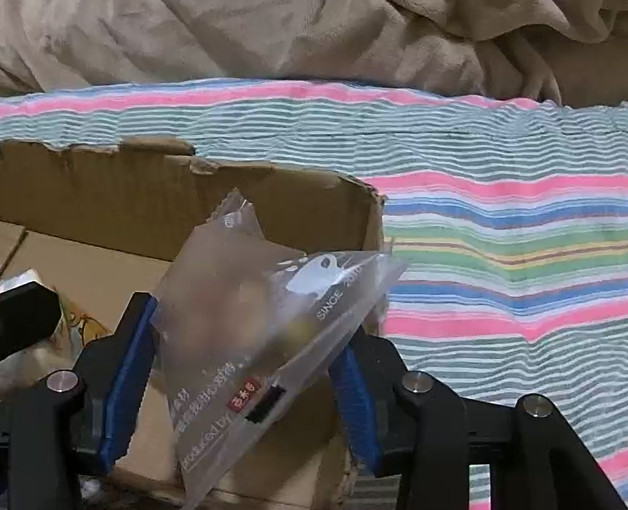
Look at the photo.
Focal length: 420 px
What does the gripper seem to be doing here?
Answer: It seems to be moving a plastic packet into or out of a cardboard box.
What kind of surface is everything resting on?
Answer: A colorful striped cloth
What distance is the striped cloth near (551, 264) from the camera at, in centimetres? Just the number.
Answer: 22.0
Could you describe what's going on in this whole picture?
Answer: A gripper with black arms and blue pads holds a translucent plastic packet with printed text over an open cardboard box. The box sits on a colorful striped cloth, with a brown, soft-looking fabric behind it. Another wrapped item is partly visible inside the box on the left.
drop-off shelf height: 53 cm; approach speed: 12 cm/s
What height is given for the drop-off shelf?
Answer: 53 cm
